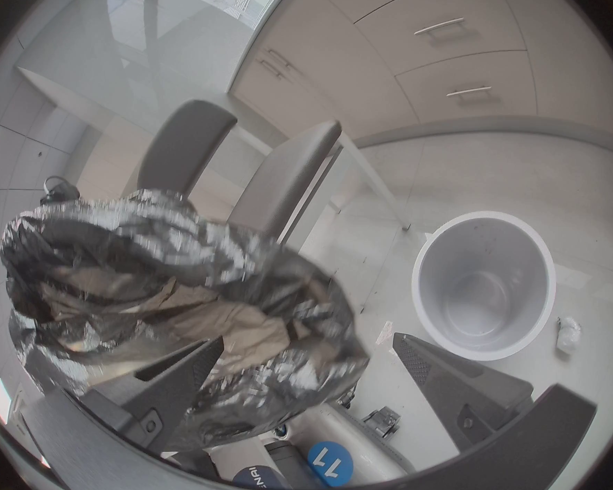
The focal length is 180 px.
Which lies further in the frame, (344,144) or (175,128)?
(175,128)

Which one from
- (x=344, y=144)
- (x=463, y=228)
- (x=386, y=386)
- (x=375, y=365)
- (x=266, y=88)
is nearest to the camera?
(x=463, y=228)

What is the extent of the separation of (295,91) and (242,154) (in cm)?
46.0

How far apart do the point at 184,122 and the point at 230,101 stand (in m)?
0.612

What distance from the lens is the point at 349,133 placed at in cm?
83.2

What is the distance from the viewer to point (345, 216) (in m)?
0.835

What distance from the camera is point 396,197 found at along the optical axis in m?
0.668

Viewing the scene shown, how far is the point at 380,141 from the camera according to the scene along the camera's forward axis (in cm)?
85.5

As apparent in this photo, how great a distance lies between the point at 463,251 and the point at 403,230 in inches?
11.67

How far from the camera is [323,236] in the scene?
88.6cm

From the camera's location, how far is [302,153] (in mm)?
327

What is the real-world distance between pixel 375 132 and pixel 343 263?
25.25 inches

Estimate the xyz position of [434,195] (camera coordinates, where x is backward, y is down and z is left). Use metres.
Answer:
(-0.547, -0.177, -0.454)

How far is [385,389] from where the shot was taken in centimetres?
39.6

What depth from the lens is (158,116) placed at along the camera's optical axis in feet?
2.154

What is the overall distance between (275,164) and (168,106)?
2.944ft

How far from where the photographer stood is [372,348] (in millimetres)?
489

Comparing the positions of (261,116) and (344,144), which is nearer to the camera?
(344,144)

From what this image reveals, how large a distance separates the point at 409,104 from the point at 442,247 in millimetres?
591

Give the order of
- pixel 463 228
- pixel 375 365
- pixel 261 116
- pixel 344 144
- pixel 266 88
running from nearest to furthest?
pixel 463 228
pixel 344 144
pixel 375 365
pixel 266 88
pixel 261 116

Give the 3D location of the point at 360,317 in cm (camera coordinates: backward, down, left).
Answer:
(-56.6, 24.4, -18.2)

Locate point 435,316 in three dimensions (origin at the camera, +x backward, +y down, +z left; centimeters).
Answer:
(-29.1, 13.7, -25.2)
